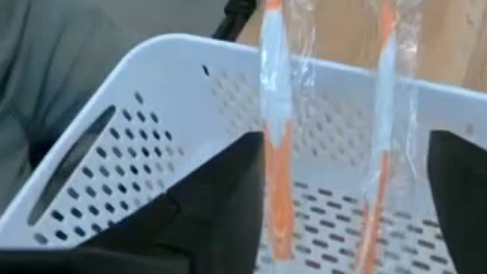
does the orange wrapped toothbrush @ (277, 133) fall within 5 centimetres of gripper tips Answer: no
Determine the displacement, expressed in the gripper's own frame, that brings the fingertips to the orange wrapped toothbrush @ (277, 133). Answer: left: 2.0 centimetres / down: 4.5 centimetres / forward: 9.0 centimetres
